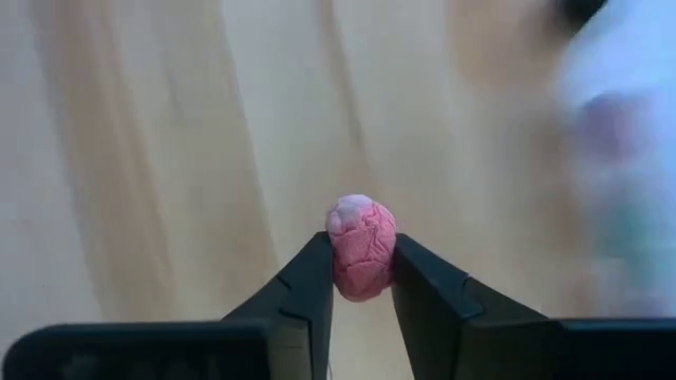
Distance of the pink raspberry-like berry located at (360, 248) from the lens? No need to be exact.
Somewhere near 10 centimeters.
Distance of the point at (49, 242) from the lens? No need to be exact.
Somewhere near 15 centimeters.
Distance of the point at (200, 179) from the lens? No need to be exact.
Somewhere near 15 centimeters.
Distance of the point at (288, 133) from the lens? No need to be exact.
Somewhere near 15 centimeters.
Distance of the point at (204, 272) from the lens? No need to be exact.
Somewhere near 15 centimeters.
